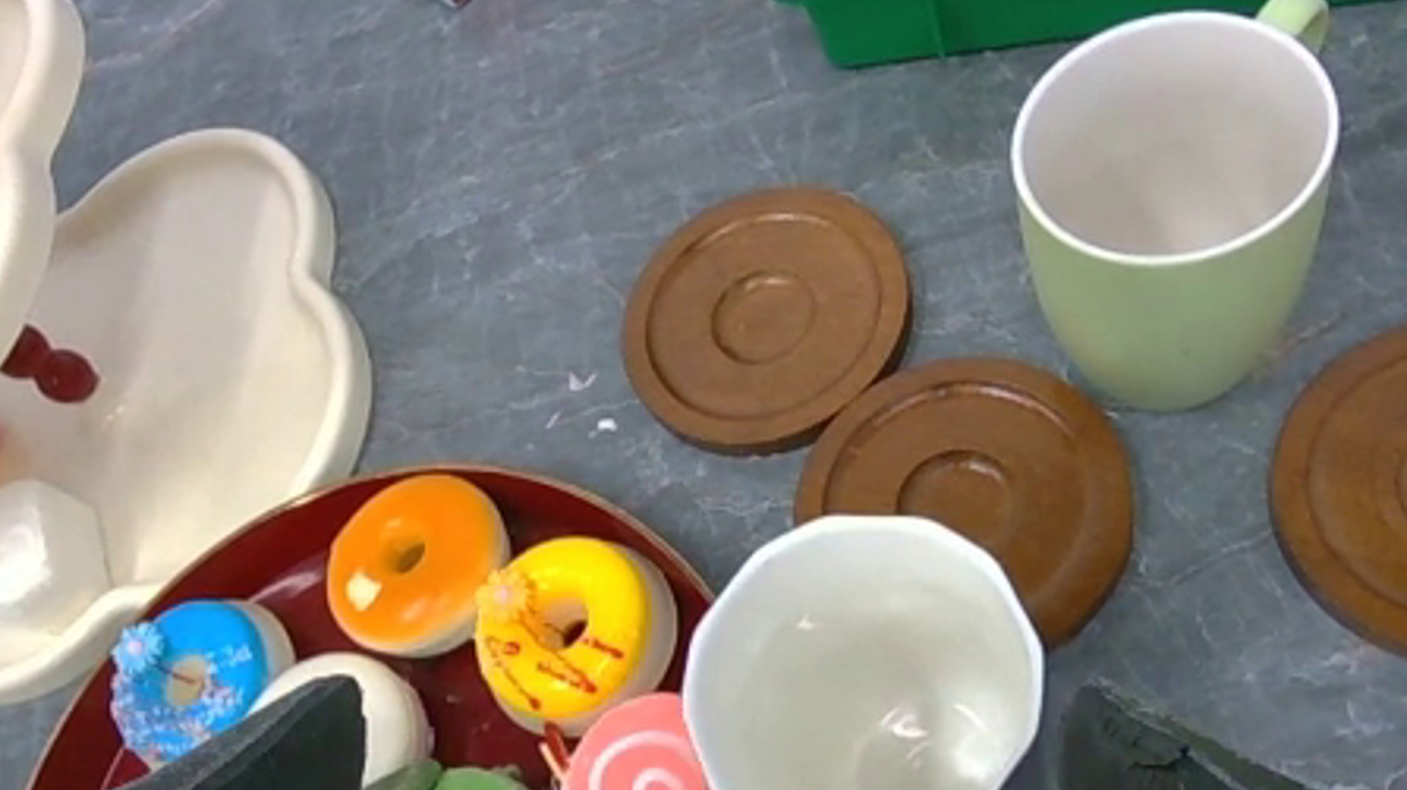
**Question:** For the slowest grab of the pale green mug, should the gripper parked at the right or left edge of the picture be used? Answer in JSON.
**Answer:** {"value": "left"}

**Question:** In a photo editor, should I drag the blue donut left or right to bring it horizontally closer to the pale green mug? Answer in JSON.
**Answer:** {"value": "right"}

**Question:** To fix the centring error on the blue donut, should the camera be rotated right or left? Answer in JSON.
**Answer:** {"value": "left"}

